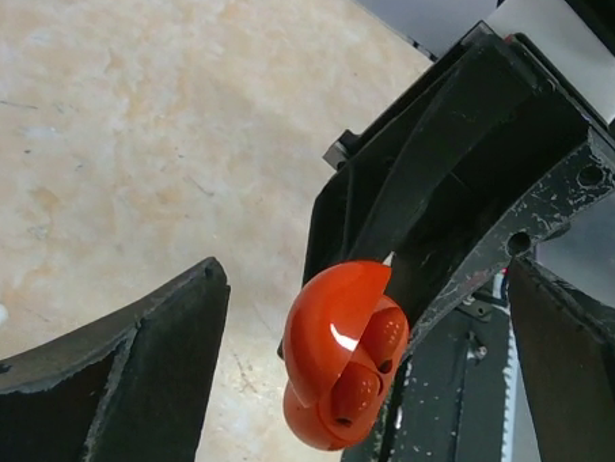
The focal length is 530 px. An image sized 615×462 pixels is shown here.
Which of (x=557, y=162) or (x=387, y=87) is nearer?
(x=557, y=162)

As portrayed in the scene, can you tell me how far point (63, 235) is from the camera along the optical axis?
0.383 m

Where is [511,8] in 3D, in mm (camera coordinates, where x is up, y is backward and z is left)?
(75, -169, -69)

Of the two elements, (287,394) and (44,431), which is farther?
(287,394)

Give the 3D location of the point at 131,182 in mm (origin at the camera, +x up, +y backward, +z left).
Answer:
(38, -421, 134)

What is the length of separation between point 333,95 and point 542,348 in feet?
1.581

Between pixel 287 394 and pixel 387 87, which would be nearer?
pixel 287 394

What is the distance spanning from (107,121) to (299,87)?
0.648 ft

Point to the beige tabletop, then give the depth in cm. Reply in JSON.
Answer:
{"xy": [101, 121], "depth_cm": 43.0}

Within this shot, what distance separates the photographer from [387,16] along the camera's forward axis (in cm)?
72.5

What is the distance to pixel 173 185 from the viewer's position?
1.435 feet

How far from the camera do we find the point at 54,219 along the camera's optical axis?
0.385 metres

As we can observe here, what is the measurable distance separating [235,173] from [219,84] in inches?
3.68

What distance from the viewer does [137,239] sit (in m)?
0.407

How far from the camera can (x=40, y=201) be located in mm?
385

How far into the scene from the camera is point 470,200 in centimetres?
19.8

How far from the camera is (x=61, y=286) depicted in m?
0.370

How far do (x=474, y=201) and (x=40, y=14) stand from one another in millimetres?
406

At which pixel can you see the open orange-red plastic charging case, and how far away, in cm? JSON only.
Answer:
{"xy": [331, 345], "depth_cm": 13.3}
